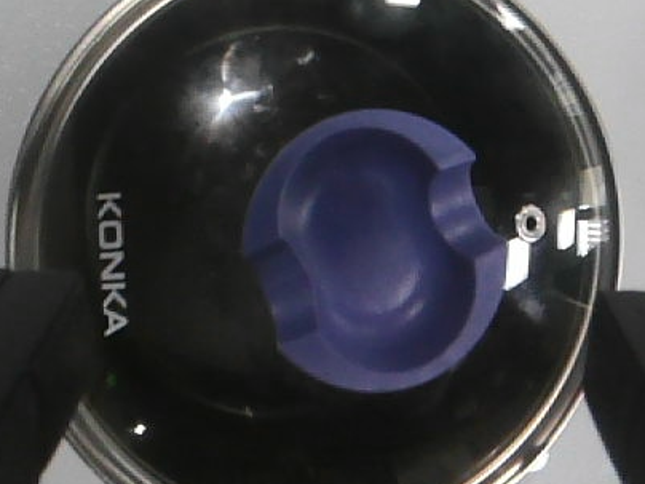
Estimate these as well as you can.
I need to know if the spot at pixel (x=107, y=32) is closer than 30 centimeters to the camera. yes
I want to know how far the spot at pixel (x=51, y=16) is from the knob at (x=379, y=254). 18.0 centimeters
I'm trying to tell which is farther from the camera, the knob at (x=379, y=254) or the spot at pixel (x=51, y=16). the spot at pixel (x=51, y=16)
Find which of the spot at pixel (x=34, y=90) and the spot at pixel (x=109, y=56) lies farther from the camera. the spot at pixel (x=34, y=90)
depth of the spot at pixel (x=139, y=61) 21.0 centimeters
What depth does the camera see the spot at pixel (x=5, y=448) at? 8.4 centimeters
